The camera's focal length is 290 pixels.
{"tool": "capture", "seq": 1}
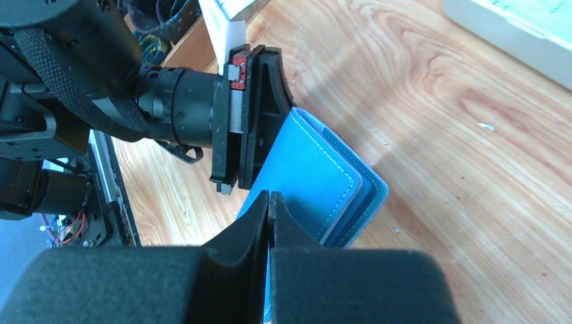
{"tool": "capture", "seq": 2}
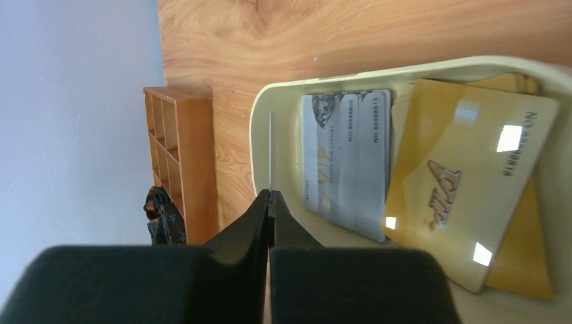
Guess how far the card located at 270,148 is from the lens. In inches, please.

8.8 inches

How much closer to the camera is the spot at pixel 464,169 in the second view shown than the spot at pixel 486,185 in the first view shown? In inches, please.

2.9 inches

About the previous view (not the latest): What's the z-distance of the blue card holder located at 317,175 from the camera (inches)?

5.8 inches

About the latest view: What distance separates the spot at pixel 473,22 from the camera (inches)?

4.8 inches

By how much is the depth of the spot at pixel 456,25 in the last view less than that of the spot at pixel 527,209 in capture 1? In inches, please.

2.1 inches

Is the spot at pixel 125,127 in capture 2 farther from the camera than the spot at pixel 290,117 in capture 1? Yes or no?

yes

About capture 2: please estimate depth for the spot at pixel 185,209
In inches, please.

16.3 inches

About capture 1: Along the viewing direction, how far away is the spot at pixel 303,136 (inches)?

6.1 inches

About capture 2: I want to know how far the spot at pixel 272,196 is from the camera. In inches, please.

5.2 inches

